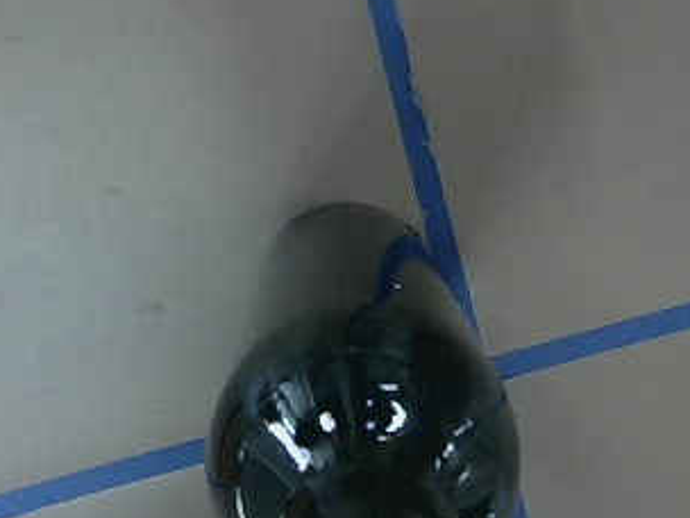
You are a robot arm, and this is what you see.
From the viewpoint of this photo, the point at [623, 212] is 37.8 cm away.
Depth comparison of the point at [407, 169] and the point at [280, 494]: the farther is the point at [407, 169].
In camera coordinates, the point at [180, 410] has a depth of 39.4 cm.
